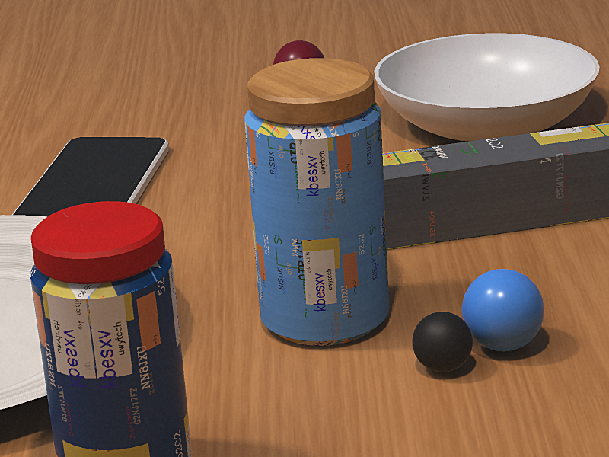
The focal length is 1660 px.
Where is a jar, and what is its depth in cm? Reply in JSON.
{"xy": [317, 200], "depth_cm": 84.8}
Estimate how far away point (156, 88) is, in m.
1.278
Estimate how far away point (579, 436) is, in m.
0.793
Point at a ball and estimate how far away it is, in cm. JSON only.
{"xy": [442, 341], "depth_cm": 83.8}
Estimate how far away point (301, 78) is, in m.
0.857
